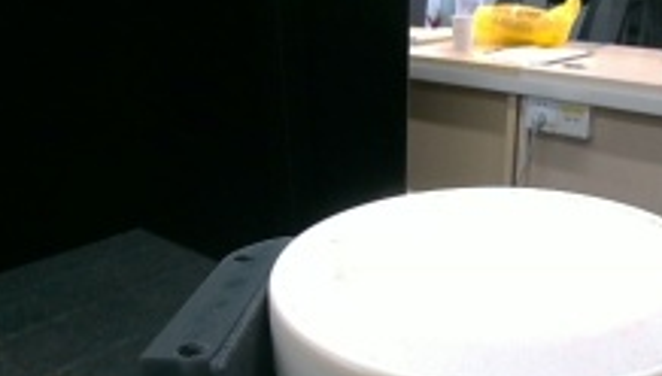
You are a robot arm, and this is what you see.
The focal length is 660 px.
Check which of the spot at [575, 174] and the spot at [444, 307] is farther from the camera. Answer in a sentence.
The spot at [575, 174] sits farther back.

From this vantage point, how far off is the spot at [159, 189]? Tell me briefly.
Roughly 152cm from the viewpoint.

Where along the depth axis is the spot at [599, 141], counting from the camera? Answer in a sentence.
I'd estimate 149cm.

